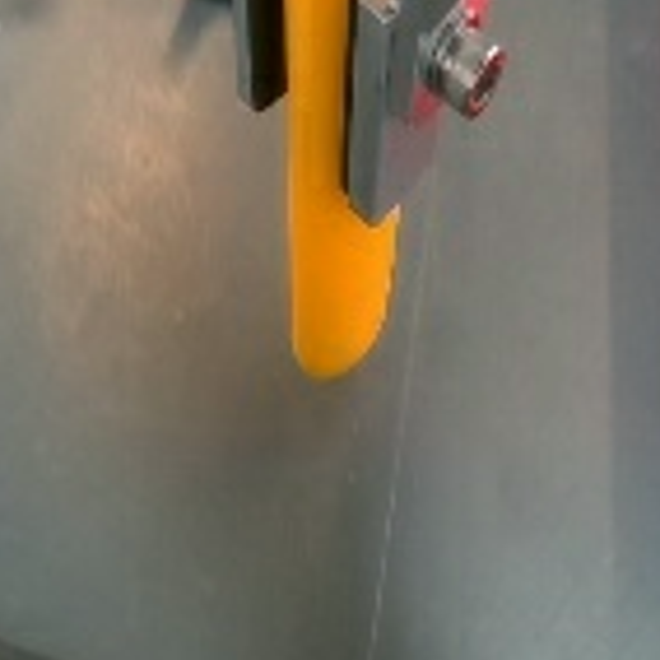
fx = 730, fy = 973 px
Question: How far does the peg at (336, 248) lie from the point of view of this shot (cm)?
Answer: 17.4 cm.

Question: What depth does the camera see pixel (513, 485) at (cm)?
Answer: 22.1 cm.

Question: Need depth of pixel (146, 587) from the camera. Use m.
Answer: 0.205 m.

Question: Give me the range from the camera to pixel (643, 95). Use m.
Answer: 0.287 m.

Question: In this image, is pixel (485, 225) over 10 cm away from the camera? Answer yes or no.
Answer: Yes.

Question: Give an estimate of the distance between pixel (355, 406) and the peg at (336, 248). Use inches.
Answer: 2.5 in.

